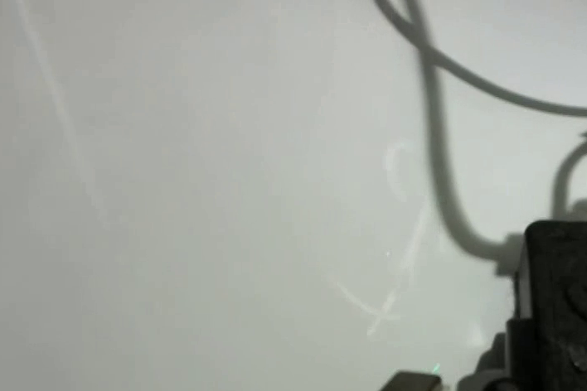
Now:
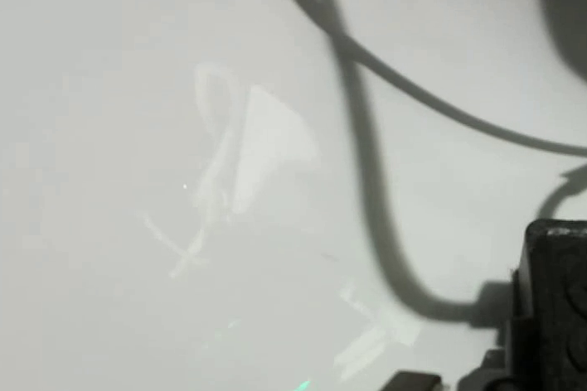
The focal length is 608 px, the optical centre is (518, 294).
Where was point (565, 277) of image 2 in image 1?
moved
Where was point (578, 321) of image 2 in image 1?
moved
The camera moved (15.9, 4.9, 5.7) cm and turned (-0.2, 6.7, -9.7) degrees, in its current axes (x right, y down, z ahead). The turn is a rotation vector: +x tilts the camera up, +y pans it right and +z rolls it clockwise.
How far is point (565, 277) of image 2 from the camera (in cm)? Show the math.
Match in image 1: it moved, so can't triangulate
Depth by eye ≈ 17.5 cm
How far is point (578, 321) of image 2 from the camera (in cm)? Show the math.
Match in image 1: it moved, so can't triangulate
Depth by eye ≈ 16.7 cm
